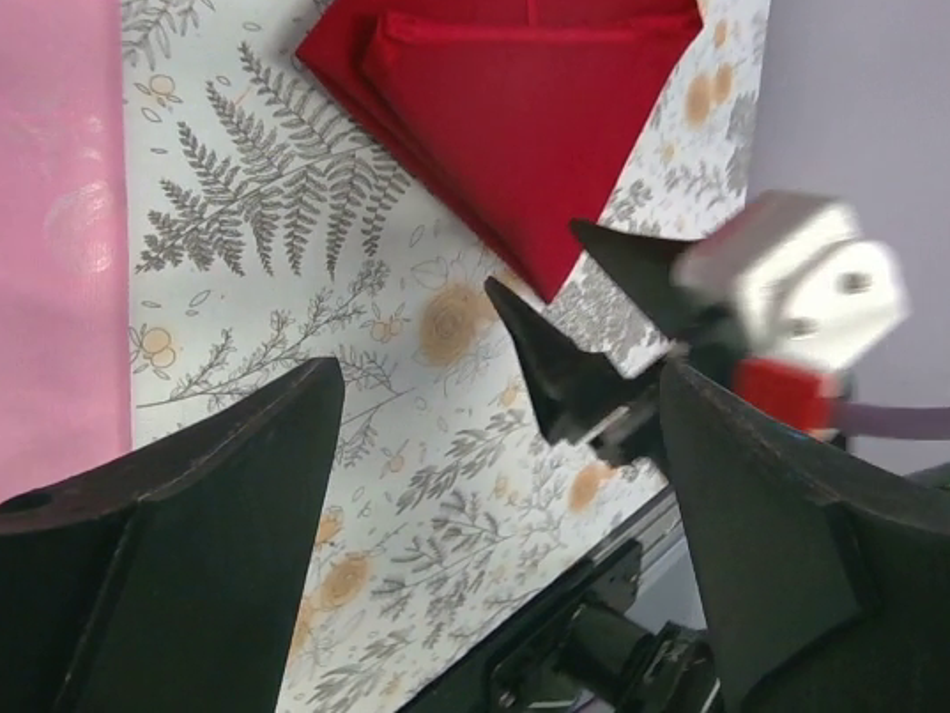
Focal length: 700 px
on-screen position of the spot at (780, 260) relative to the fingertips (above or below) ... above
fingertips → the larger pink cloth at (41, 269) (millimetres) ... 156
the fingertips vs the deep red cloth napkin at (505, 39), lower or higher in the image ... lower
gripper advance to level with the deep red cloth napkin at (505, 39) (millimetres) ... 236
